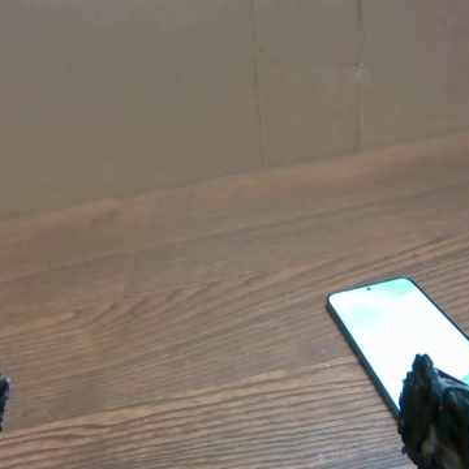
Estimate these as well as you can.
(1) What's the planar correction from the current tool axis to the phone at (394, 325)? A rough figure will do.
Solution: Right: 14 cm, down: 13 cm.
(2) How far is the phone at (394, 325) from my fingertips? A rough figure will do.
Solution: 27 cm.
